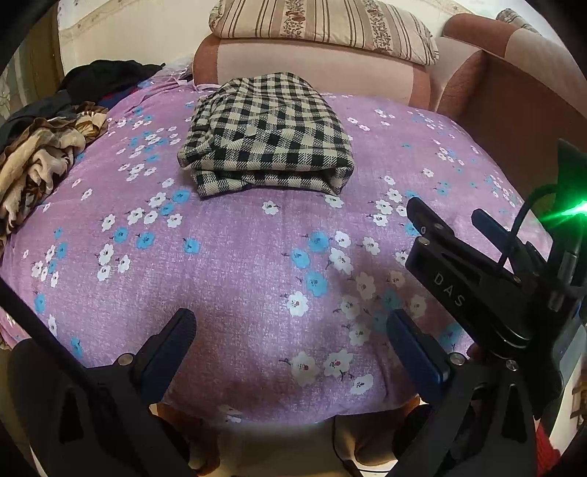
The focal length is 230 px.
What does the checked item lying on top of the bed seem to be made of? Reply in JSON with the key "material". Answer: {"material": "fabric"}
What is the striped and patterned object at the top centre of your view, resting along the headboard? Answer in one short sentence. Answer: It looks like a pillow or a folded piece of bedding.
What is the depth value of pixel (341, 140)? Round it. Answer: ~27 cm
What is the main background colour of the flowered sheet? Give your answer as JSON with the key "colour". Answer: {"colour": "purple"}
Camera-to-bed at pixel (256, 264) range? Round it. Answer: ~20 cm
